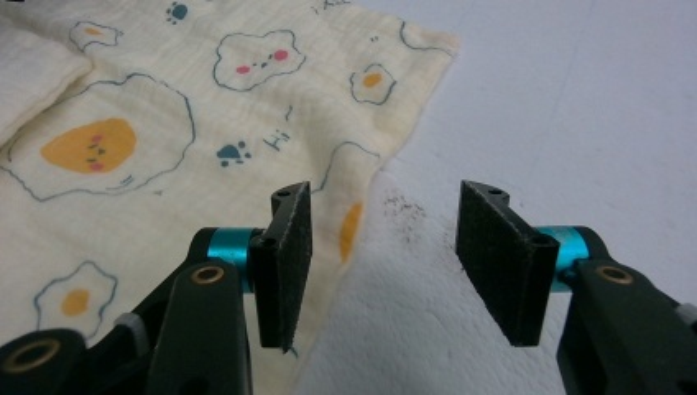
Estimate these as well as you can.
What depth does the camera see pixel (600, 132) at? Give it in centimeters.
Approximately 17.7 cm.
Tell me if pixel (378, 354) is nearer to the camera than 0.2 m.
yes
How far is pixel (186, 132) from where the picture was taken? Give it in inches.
Somewhere near 6.7 in.
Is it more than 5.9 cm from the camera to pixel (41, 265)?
yes
